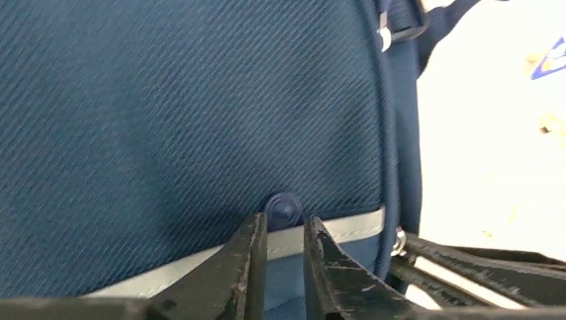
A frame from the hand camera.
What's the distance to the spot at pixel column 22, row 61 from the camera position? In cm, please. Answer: 11.0 cm
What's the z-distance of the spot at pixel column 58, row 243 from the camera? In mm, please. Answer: 117 mm
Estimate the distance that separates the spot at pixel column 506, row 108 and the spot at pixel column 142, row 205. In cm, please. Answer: 27.7 cm
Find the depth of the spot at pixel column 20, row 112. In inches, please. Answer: 4.4 in
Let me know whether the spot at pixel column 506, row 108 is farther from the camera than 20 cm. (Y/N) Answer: Y
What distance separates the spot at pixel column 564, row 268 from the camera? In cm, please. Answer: 17.4 cm
